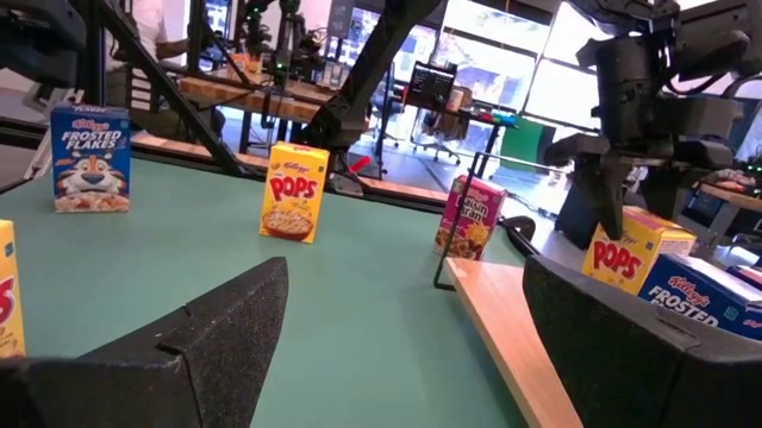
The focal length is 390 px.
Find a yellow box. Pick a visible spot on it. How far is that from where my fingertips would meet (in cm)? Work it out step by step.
Where the fingertips would meet: at (416, 280), depth ≈ 10.9 cm
Yellow box: at (294, 184), depth ≈ 53.1 cm
Ahead = object depth - fingertip depth = 53.1 - 10.9 = 42.2 cm
Right of the fingertips ≈ -12.7 cm
Down from the fingertips ≈ -6.0 cm
Straight-line distance = √(ahead² + right² + down²) = √(42.2² + (-12.7)² + (-6.0)²) = 44.5 cm
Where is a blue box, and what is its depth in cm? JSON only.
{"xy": [688, 287], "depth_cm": 27.6}
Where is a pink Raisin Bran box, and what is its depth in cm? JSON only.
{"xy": [485, 200], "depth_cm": 58.1}
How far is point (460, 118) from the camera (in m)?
3.641
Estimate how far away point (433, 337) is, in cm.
44.4
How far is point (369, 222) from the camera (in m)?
0.720
